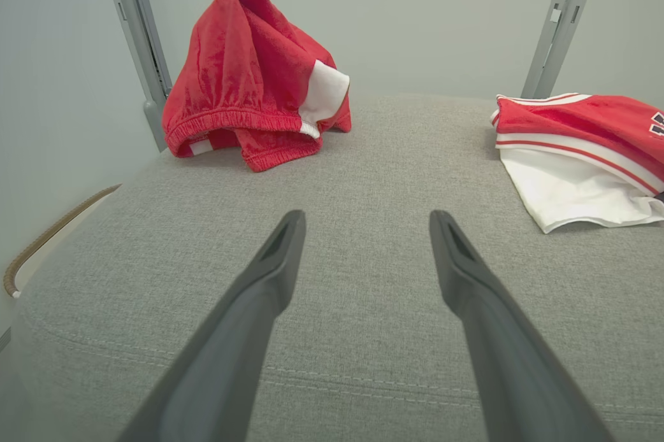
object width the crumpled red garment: 15.3 centimeters
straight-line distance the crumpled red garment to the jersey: 31.5 centimeters
